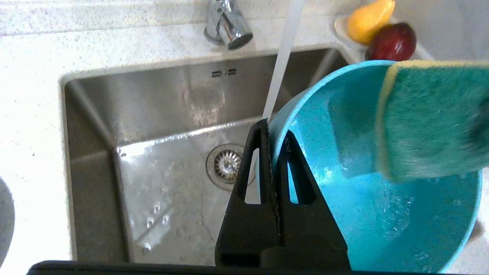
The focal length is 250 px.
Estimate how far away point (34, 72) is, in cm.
35.1
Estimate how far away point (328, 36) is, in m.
0.50
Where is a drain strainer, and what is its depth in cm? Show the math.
Position in the image: (225, 164)
Edges: (216, 185), (228, 143)
Size in pixels = sqrt((228 - 216)^2 + (185 - 143)^2) = 44 px
Physical size: about 10.6 cm
Distance = focal length * physical size / size in pixels = 250 * 10.6 / 44 = 60.2 cm
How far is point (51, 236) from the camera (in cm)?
25.0
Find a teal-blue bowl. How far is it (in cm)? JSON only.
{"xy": [382, 214], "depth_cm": 16.9}
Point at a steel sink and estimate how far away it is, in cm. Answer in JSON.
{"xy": [152, 106], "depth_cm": 45.8}
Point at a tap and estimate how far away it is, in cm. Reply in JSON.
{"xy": [227, 23], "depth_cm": 36.2}
